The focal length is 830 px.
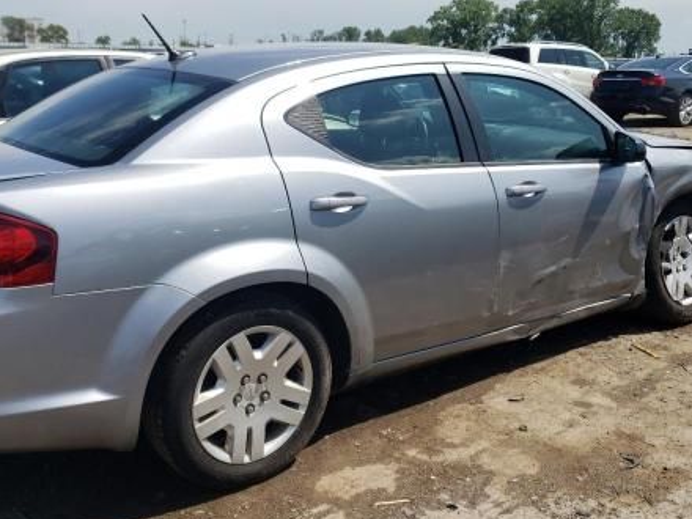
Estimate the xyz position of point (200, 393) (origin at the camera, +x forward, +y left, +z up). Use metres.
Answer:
(2.88, 0.50, -0.47)

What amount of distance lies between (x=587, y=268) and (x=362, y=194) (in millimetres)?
1460

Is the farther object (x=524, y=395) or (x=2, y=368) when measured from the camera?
(x=524, y=395)

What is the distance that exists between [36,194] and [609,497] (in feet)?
7.45

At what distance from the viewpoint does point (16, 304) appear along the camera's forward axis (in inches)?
97.9

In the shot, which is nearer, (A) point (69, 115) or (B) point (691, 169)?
(A) point (69, 115)

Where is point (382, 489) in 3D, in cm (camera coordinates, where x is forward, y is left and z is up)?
(313, -14, -86)

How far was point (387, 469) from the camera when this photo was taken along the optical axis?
328 centimetres

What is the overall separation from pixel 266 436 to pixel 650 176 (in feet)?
8.22

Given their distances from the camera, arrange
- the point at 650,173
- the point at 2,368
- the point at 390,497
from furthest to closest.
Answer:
1. the point at 650,173
2. the point at 390,497
3. the point at 2,368

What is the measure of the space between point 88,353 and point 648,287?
10.4 feet

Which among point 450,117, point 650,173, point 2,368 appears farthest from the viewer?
point 650,173

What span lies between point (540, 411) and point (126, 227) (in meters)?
2.11

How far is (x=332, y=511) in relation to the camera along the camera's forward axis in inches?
117

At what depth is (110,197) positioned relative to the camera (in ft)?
8.67

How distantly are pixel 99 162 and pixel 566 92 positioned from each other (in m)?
2.41

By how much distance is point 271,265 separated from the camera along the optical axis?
2.91 meters

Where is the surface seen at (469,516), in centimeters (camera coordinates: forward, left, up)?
(296, -43, -91)

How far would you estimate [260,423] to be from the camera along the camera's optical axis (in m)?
3.06

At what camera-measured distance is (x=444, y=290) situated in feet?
11.5

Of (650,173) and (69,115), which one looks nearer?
(69,115)

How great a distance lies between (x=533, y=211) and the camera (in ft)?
12.4

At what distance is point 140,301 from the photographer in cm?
267
